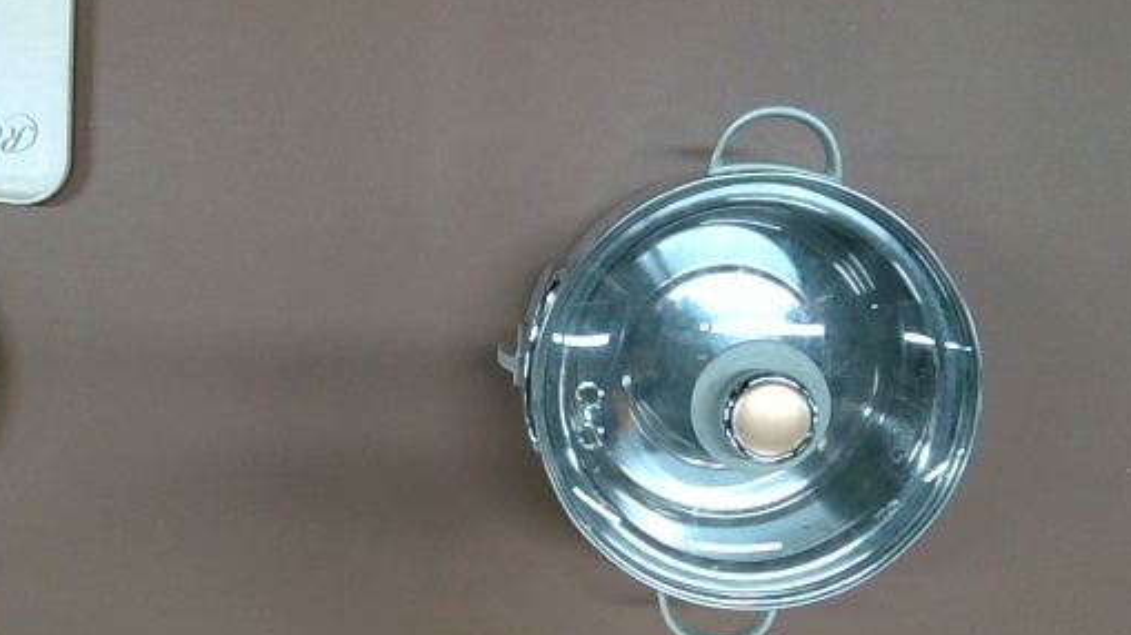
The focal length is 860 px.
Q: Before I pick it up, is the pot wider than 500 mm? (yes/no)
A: No
